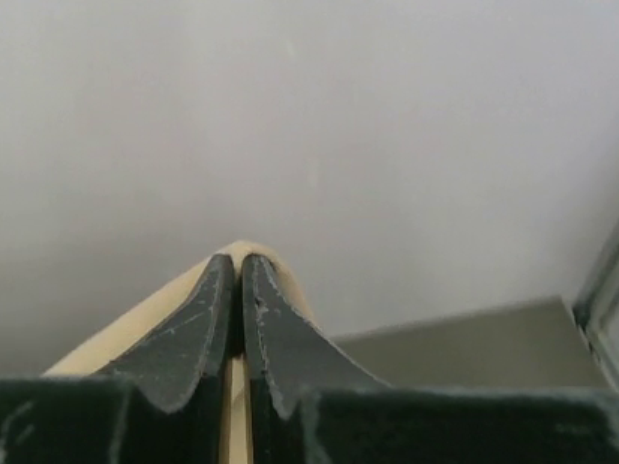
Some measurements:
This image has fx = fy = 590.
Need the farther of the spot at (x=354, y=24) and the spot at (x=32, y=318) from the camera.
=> The spot at (x=32, y=318).
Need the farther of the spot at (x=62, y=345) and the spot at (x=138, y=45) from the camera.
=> The spot at (x=62, y=345).
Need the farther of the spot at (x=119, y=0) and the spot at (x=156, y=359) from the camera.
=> The spot at (x=119, y=0).
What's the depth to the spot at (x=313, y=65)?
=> 36.3 centimetres.
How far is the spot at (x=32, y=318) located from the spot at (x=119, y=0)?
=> 32.9 centimetres.
